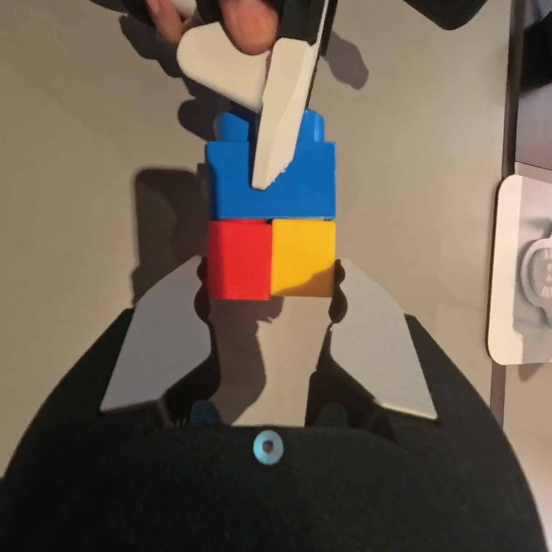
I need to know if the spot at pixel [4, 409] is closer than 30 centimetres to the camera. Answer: Yep.
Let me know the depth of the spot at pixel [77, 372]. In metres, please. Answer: 0.066 metres.
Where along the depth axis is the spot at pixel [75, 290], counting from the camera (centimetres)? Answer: 17.1 centimetres.
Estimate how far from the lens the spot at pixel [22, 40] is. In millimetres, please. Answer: 158 millimetres.
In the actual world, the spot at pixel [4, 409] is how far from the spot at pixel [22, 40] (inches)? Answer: 9.5 inches.
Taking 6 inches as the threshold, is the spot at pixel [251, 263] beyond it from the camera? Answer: Nope.
